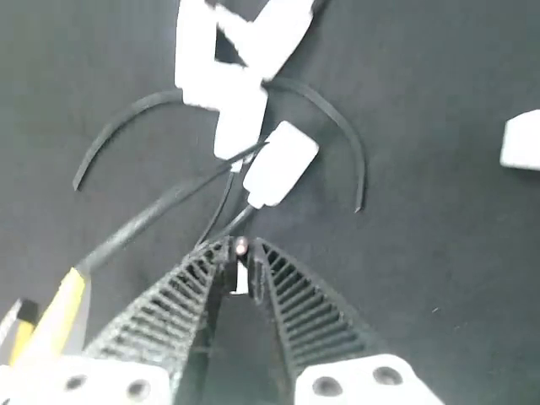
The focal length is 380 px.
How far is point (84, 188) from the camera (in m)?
0.32
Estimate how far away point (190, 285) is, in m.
0.11
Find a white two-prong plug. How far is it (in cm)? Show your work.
Pixel: (278, 164)
Edges: (257, 154), (296, 183)
Apparent span = √((296 − 257)² + (183 − 154)²) = 49 px
Physical span ≈ 3.3 cm
Depth = focal length × physical span / apparent span = 380 × 3.3 / 49 = 25.6 cm
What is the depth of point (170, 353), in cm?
8.3
